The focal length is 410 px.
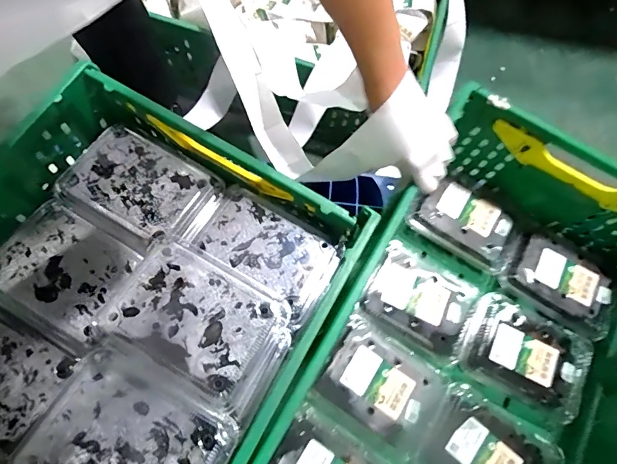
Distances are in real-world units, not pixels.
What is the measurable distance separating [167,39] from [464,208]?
611mm

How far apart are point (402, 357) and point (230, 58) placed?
1.789 feet

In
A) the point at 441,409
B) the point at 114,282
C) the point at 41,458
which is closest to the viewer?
the point at 41,458

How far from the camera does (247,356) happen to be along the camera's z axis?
1.294 ft

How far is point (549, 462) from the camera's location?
0.545 meters

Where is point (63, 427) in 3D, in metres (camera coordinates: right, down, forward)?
(-0.219, 0.175, 0.365)

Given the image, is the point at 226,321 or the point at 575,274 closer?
the point at 226,321

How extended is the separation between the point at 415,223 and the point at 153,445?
0.463 meters

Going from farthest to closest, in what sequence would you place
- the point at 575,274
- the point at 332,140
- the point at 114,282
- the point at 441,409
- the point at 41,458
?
1. the point at 332,140
2. the point at 575,274
3. the point at 441,409
4. the point at 114,282
5. the point at 41,458

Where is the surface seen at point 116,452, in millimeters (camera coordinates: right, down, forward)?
(-170, 195, 361)

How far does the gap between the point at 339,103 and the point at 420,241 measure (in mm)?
262

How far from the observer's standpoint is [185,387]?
1.313 ft

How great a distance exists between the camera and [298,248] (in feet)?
1.595

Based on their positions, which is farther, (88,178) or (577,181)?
(577,181)

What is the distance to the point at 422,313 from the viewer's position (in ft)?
1.891

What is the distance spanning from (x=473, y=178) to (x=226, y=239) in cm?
42.0

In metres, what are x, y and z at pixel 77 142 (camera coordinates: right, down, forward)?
(-0.309, -0.119, 0.544)

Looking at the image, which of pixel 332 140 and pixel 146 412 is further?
pixel 332 140

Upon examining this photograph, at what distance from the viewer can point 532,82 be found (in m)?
1.009

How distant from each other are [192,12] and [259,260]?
53.9 cm

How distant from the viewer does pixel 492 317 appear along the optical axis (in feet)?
1.947

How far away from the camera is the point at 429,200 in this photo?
0.634m

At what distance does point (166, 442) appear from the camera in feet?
1.212
